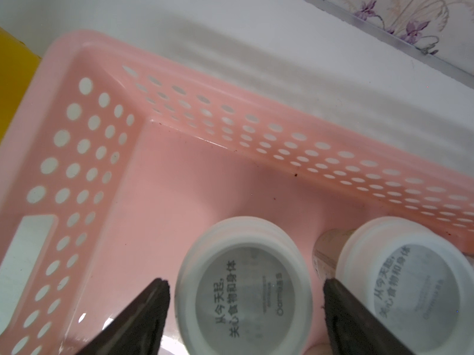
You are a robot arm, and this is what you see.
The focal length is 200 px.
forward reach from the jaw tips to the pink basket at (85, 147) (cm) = 6
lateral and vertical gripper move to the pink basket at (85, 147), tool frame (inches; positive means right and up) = -4, 2
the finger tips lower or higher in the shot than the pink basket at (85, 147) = lower
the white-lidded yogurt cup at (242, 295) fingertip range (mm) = 5
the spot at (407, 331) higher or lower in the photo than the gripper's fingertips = lower
